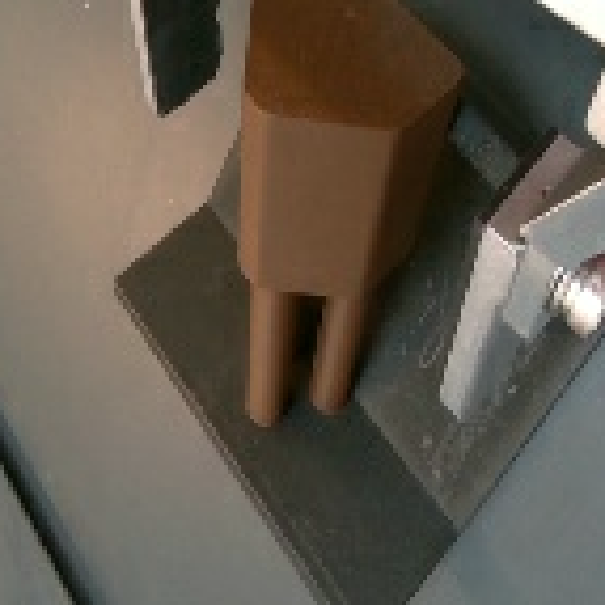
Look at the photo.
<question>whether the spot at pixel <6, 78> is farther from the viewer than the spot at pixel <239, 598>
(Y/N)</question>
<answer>Y.</answer>
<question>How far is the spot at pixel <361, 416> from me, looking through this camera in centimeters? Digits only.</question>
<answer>20.6</answer>
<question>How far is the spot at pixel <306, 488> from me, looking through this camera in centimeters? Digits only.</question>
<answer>19.5</answer>
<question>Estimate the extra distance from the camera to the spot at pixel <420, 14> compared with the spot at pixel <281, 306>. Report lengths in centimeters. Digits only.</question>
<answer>3.8</answer>
